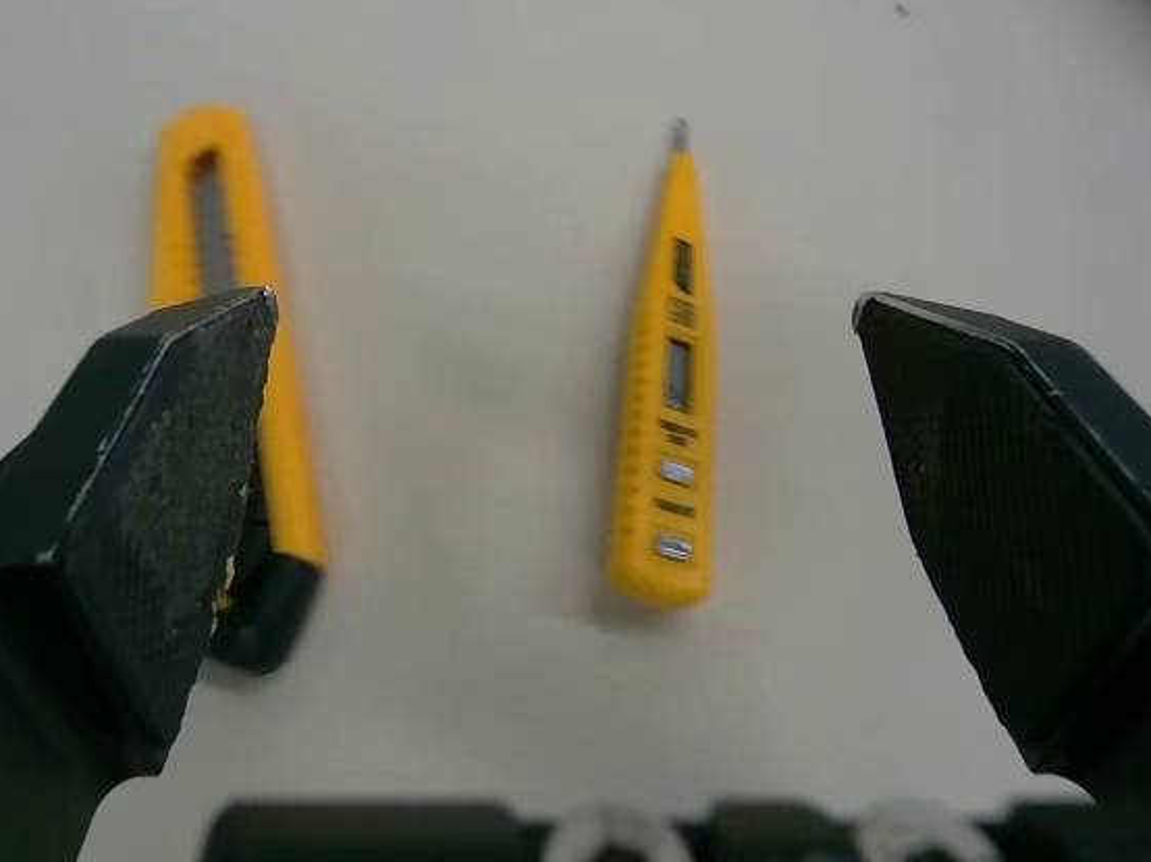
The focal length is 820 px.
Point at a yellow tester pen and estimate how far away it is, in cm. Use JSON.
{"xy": [659, 555], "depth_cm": 13.8}
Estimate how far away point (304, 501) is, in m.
0.156
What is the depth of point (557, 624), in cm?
14.4
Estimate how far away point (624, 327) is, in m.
0.180
